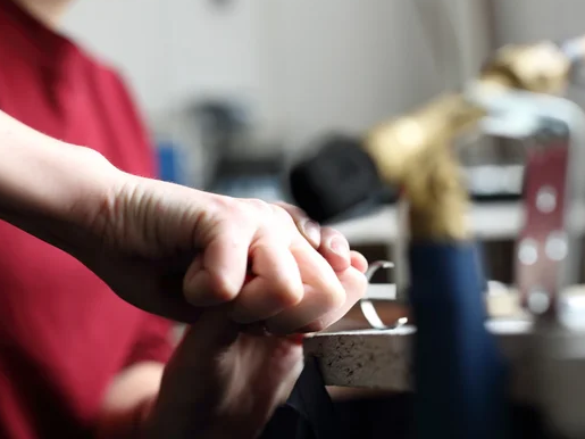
(1) Which is the bigger of the two objects in reality, the metal clamp near (543, 188) or the brass fitting near (531, 68)? Answer in JSON.
Solution: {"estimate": "metal clamp"}
(2) Judging by the image, how wide do you think the metal clamp near (543, 188) is? Use centimetres. Answer in JSON.
Solution: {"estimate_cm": 3.7}
(3) I'm wondering whether the brass fitting near (531, 68) is less wide than 6 cm. Answer in JSON.
Solution: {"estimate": true}
(4) How far away from the viewer does the brass fitting near (531, 68) sit? Use centimetres. Answer in JSON.
Solution: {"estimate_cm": 60.0}
(5) What depth would a depth sensor at the camera report for the metal clamp near (543, 188)? Use centimetres. Answer in JSON.
Solution: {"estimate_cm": 69.8}
